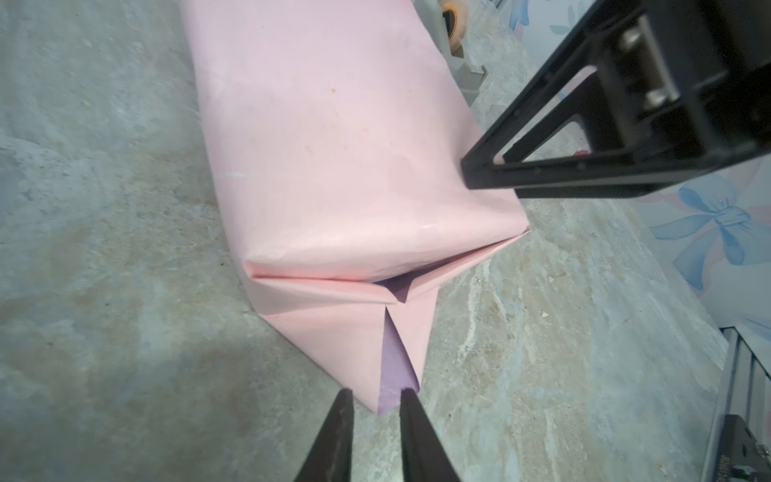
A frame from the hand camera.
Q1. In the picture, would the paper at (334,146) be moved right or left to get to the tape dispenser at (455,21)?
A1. right

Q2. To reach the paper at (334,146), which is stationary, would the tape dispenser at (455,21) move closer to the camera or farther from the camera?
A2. closer

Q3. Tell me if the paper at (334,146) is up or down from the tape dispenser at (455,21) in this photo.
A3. down

